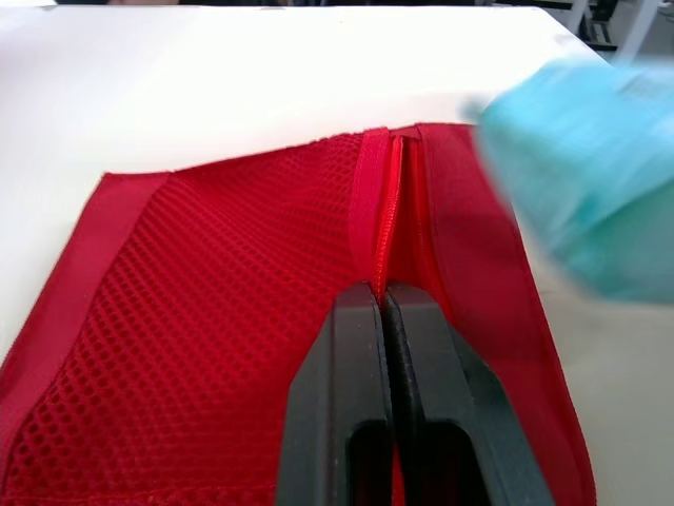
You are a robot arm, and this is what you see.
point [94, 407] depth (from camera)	11.2 centimeters.
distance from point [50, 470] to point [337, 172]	11.6 centimeters.
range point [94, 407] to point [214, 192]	8.7 centimeters.
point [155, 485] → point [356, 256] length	7.5 centimeters.
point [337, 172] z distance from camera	14.1 centimeters.
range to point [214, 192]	16.5 centimeters.
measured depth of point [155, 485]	10.0 centimeters.
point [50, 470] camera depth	10.4 centimeters.
